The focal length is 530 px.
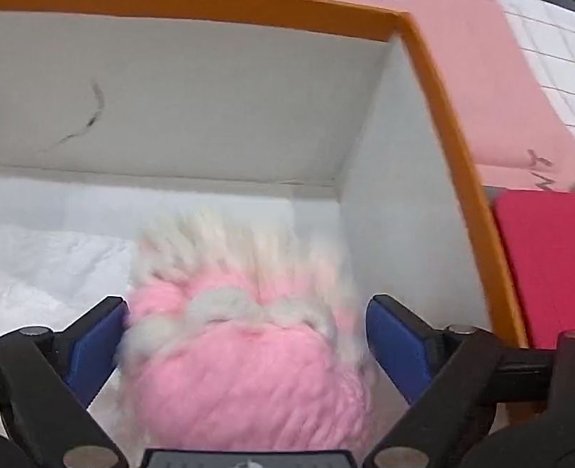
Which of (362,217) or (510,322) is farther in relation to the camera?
(362,217)

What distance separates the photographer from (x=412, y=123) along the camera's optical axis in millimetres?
181

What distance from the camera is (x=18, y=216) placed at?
0.711 feet

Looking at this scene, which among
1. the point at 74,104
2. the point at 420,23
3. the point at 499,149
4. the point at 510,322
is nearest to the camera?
the point at 510,322

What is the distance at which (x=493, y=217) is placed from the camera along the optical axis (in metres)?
0.136

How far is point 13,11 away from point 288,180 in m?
0.147

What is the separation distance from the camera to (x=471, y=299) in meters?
0.141

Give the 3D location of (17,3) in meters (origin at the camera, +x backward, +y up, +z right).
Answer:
(-0.161, 0.083, -0.098)

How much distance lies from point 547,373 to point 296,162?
0.172 m

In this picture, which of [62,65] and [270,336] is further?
[62,65]

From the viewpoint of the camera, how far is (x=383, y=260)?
20.5cm

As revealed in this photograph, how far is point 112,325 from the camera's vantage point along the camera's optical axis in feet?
0.385

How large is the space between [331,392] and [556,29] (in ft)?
1.484

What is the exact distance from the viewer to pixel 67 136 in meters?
0.219

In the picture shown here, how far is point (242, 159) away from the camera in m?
0.242

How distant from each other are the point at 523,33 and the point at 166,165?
13.36 inches

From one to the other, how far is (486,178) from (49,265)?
0.236m

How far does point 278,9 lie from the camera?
0.582 feet

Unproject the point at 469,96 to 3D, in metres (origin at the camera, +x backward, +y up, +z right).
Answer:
(-0.333, 0.089, 0.123)

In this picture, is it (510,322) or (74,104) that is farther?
(74,104)

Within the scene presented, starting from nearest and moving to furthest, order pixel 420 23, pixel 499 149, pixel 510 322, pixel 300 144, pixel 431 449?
pixel 431 449 < pixel 510 322 < pixel 300 144 < pixel 499 149 < pixel 420 23

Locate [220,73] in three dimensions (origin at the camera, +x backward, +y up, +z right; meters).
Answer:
(-0.199, 0.063, -0.026)

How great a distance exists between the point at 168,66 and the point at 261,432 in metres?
0.143
